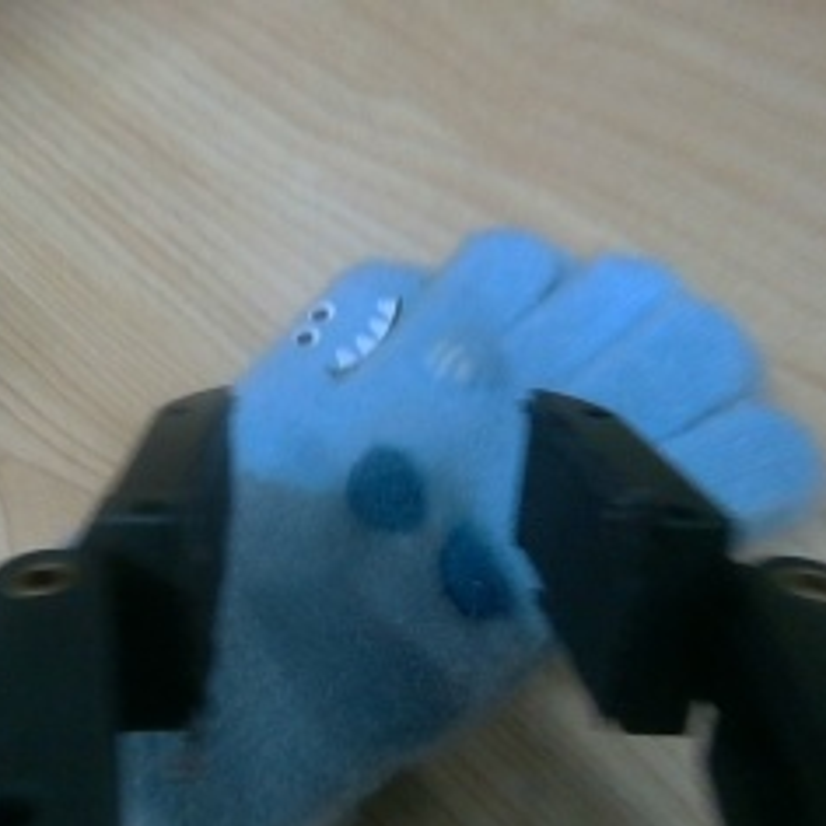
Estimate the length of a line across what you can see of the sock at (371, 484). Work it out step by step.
Physical size ≈ 7.3 cm
Opposite edges: (279, 343), (507, 691)
Size in pixels = √((507 - 279)² + (691 - 343)²) = 416 px
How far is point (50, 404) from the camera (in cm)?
16.7
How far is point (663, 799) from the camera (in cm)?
12.0
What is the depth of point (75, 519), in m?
0.155
